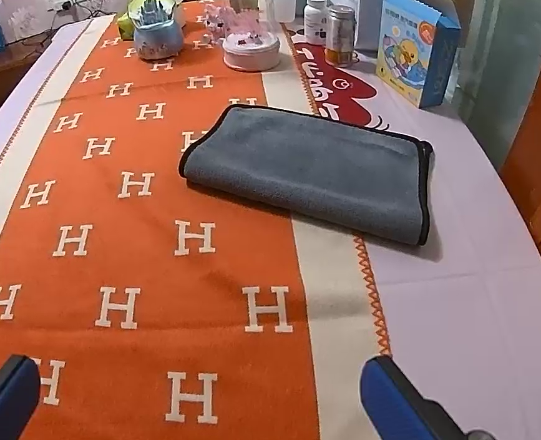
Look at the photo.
which farther pixel <437, 280> or pixel <3, 142>: pixel <3, 142>
pixel <486, 144> camera distance: 692 millimeters
pixel <183, 422> distance from pixel <270, 234>: 215 millimeters
range pixel <55, 243> to pixel <3, 142>: 311 millimeters
pixel <486, 144> ↔ pixel <355, 141> distance: 385 millimeters
front-most of pixel <355, 141>, pixel <55, 243>: pixel <55, 243>
pixel <270, 234> depth: 416 millimeters
viewer distance to pixel <183, 422>: 282 millimeters
